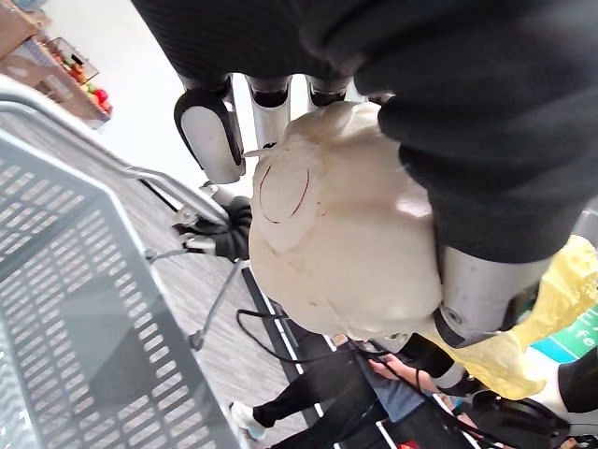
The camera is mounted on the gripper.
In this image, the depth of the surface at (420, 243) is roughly 83 mm.
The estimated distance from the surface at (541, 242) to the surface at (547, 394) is 394 mm.
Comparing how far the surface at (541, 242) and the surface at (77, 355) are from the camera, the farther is the surface at (77, 355).
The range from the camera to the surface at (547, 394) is 328 mm.
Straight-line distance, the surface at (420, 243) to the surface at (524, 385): 160 mm.
